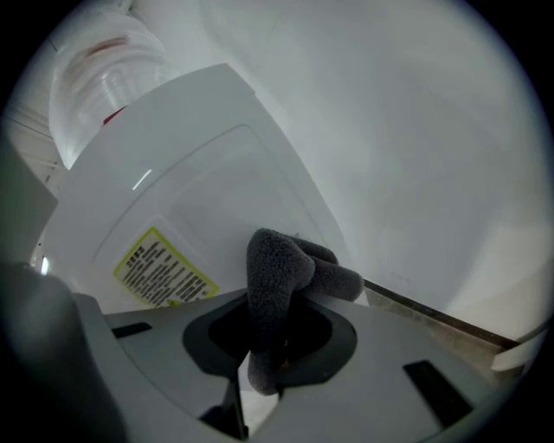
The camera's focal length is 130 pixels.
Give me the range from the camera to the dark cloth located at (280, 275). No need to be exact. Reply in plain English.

The depth of the dark cloth located at (280, 275) is 7 cm.

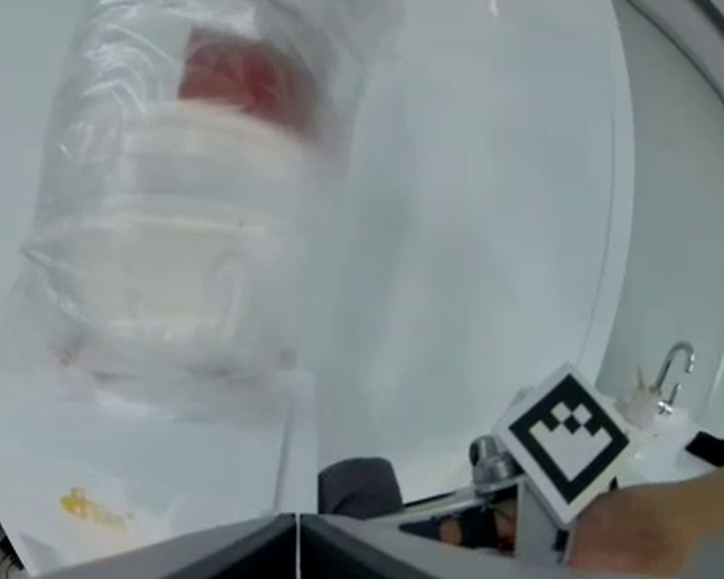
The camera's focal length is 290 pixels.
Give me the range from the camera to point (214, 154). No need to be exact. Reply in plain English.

The depth of point (214, 154) is 16 cm.

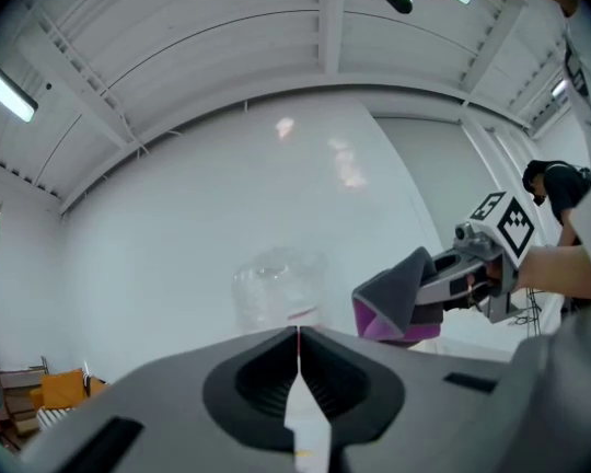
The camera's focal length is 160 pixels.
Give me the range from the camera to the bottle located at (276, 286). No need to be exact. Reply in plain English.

The depth of the bottle located at (276, 286) is 39 cm.

